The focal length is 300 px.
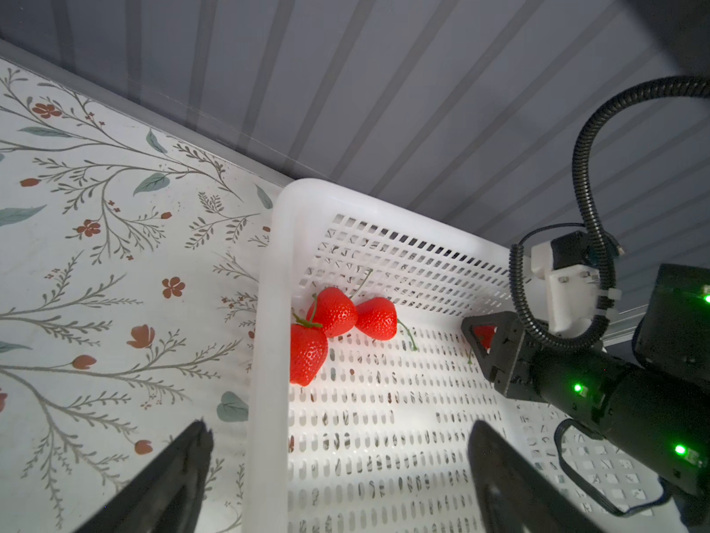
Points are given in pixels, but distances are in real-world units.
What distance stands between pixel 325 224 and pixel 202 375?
13.4cm

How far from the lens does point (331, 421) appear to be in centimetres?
24.0

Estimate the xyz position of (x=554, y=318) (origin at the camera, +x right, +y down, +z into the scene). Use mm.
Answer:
(147, 36, 232)

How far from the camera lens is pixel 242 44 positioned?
0.261 m

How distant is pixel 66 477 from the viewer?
0.150 meters

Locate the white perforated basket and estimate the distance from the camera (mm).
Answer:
[276,258], 159 mm

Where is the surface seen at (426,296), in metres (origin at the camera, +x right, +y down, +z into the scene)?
(0.073, 0.030, 0.316)

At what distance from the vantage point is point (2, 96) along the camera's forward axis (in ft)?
0.701

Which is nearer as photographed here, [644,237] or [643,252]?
[644,237]

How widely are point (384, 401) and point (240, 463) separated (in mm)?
130

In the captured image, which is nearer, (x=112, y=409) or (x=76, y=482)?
(x=76, y=482)

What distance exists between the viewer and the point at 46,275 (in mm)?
182

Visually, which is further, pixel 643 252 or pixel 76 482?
pixel 643 252

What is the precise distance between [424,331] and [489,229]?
198mm

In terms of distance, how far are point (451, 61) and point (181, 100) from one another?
269 mm

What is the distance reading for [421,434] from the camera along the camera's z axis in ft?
0.922

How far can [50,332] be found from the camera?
17.2 cm

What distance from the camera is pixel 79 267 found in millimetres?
194
